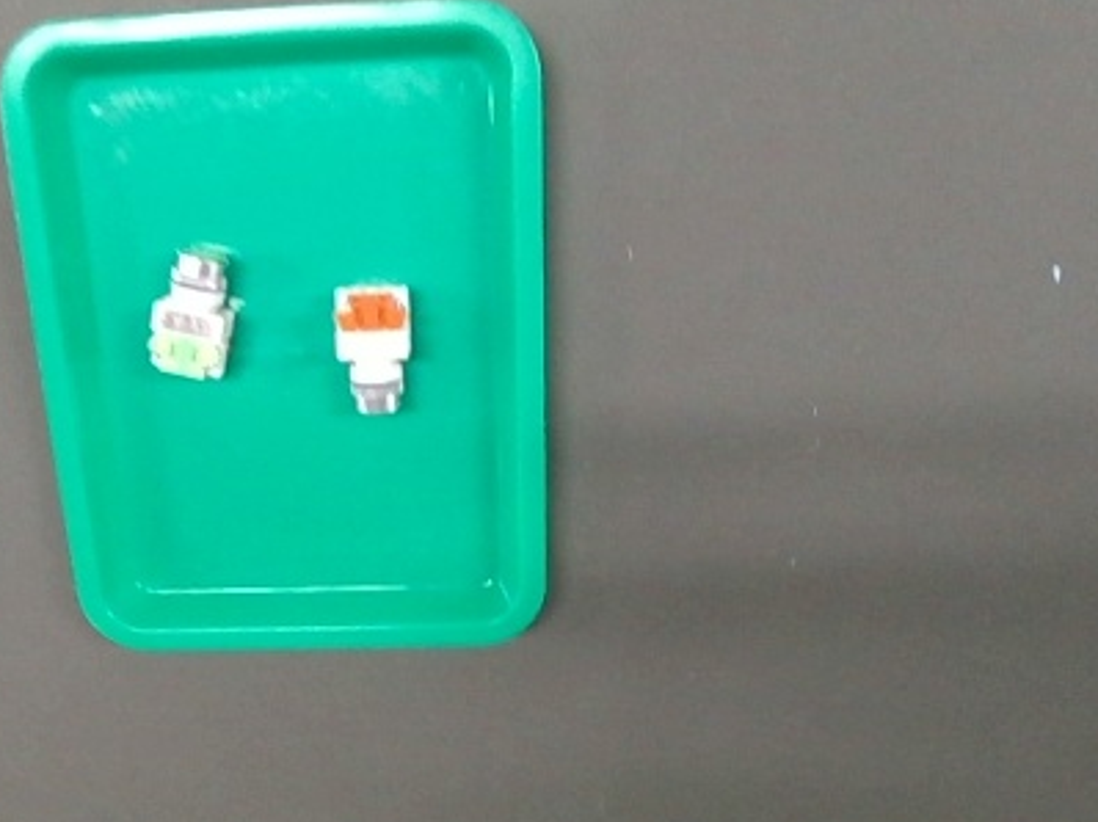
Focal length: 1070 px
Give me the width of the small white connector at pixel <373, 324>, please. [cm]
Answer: 3.7 cm
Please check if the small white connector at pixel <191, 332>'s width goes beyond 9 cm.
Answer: No
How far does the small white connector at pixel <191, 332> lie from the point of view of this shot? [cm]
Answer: 55.5 cm
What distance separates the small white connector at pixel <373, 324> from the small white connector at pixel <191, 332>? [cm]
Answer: 9.5 cm
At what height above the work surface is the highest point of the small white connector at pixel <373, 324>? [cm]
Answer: 2.9 cm
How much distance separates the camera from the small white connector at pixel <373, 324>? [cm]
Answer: 54.9 cm
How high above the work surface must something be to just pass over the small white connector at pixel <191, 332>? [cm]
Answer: 2.9 cm
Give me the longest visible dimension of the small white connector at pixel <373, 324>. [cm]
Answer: 6.7 cm
